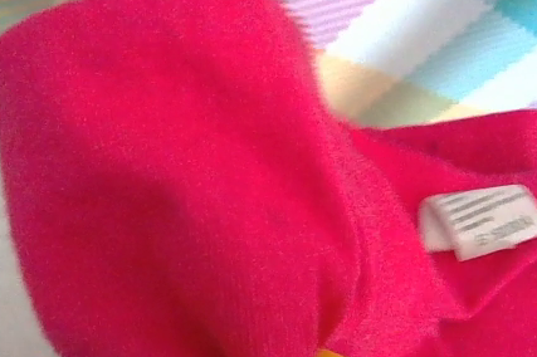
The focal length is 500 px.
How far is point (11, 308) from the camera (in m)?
0.309
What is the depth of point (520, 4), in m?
0.354
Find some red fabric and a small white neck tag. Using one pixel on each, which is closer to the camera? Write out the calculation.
Red fabric: pixel (211, 233), depth: about 6.9 cm
Small white neck tag: pixel (477, 221), depth: about 14.3 cm
Comparison: 6.9 < 14.3
Closer: red fabric
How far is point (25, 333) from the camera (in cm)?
30.7
